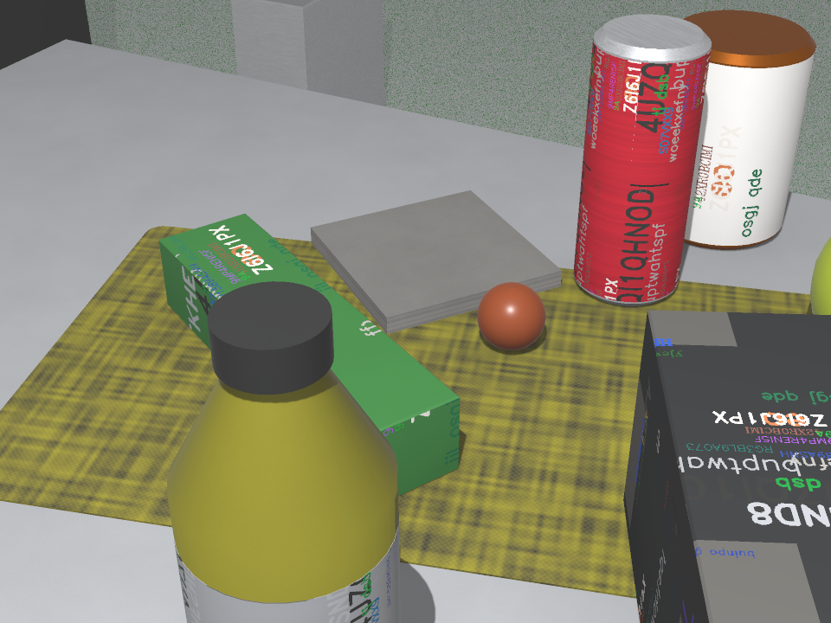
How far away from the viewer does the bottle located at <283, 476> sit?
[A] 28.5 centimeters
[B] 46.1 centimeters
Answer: [A] 28.5 centimeters
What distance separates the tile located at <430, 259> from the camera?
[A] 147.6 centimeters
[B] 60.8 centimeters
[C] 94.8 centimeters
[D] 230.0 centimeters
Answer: [B] 60.8 centimeters
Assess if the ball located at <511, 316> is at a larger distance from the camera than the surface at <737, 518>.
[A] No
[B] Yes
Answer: [B] Yes
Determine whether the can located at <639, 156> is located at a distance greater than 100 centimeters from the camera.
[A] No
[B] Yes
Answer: [A] No
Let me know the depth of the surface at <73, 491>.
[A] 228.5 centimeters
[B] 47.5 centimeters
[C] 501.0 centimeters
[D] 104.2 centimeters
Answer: [B] 47.5 centimeters
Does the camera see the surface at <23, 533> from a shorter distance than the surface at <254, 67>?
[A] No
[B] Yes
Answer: [B] Yes
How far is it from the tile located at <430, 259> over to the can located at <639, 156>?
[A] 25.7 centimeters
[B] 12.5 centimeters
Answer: [B] 12.5 centimeters
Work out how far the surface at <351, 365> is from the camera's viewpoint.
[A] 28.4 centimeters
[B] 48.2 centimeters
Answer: [B] 48.2 centimeters
